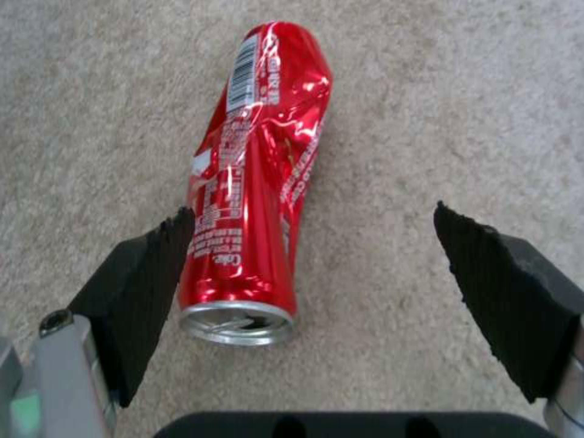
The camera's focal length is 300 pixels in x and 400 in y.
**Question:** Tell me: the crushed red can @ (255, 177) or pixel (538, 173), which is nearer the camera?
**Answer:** The crushed red can @ (255, 177)

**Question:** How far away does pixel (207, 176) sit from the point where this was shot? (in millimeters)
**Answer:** 144 mm

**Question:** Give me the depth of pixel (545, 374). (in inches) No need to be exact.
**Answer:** 3 in

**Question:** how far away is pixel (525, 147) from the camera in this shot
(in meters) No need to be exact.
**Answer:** 0.19 m

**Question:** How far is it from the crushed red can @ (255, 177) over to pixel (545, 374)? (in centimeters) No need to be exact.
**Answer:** 11 cm

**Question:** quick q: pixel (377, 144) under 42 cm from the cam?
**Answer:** Yes

